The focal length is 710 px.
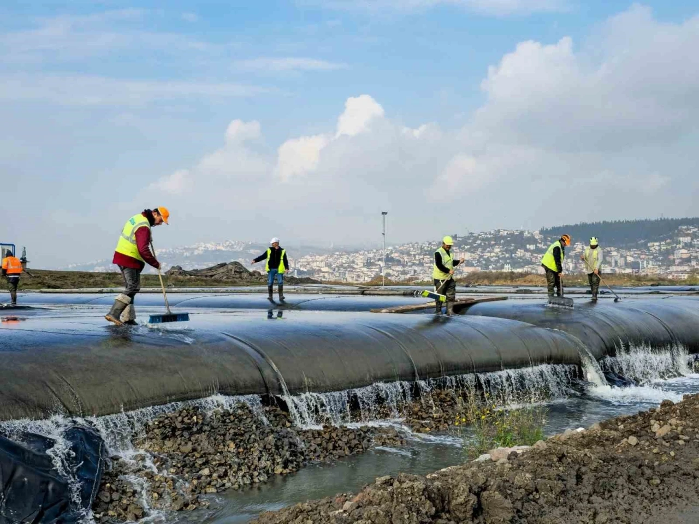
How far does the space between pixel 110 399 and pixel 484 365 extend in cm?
742

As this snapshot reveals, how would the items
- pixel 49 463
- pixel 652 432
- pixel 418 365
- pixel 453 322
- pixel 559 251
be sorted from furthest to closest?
pixel 559 251, pixel 453 322, pixel 418 365, pixel 652 432, pixel 49 463

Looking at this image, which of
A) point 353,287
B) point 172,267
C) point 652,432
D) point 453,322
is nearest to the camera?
point 652,432

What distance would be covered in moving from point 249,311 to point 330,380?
8.44 metres

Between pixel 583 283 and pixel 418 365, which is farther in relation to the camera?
pixel 583 283

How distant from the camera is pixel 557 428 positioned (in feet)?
37.2

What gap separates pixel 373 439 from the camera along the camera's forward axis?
33.1 feet

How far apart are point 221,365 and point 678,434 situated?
5934mm

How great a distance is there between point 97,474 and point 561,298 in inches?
610

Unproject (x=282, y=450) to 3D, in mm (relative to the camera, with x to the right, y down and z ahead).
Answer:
(-842, 2349, 8859)

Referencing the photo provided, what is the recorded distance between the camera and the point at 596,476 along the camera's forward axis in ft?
21.9

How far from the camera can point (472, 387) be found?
12828 mm

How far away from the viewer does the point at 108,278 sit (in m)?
43.8

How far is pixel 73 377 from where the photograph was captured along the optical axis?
8.60 metres

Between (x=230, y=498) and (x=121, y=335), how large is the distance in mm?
4000

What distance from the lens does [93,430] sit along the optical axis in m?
8.01

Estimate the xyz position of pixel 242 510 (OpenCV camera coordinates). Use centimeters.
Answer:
(-111, 258, 736)

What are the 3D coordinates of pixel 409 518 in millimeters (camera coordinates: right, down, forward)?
(461, 1979, 5477)

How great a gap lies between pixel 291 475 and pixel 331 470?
560 mm

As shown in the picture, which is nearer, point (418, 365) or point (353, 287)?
point (418, 365)

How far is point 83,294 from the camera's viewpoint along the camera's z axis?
1125 inches

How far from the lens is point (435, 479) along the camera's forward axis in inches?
254

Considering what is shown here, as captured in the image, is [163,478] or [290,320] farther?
[290,320]
